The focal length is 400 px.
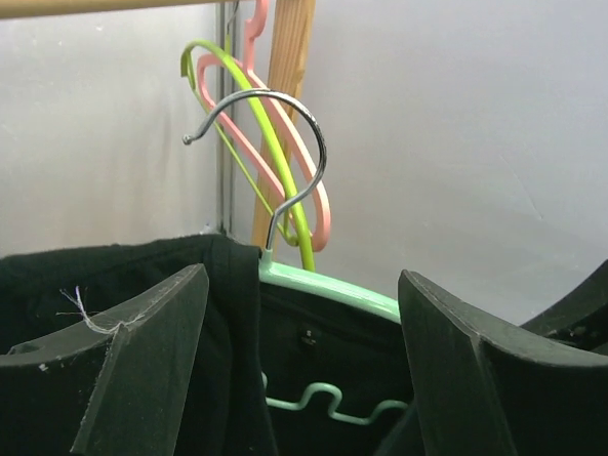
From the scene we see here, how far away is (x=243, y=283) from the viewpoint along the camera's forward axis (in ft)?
0.58

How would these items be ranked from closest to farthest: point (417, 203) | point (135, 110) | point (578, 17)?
point (578, 17) → point (135, 110) → point (417, 203)

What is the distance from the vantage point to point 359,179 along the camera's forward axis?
0.73 m

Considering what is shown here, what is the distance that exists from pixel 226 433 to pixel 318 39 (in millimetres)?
605

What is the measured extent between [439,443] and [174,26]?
2.268ft

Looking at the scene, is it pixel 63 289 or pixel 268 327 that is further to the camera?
pixel 268 327

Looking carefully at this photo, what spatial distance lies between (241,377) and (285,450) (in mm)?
108

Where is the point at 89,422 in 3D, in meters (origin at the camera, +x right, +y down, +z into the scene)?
(-0.037, 0.034, 0.069)

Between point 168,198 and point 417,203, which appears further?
point 168,198

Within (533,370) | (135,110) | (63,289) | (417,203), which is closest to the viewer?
(533,370)

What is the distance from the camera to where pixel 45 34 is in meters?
0.48

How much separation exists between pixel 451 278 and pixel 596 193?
266mm

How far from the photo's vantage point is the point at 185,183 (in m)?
0.81

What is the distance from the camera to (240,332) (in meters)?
0.18

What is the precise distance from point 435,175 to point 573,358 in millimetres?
620

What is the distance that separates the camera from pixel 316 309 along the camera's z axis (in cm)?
21.7

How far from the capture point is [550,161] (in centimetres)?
55.5

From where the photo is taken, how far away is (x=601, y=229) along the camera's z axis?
0.56 m

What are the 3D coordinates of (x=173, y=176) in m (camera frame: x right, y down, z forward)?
(-0.251, -0.098, 0.773)

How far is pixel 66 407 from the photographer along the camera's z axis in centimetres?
6.2

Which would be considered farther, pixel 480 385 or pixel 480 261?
pixel 480 261

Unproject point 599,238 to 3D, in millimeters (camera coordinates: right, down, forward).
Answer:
(426, 15, 568)

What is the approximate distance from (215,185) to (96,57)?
39.7cm
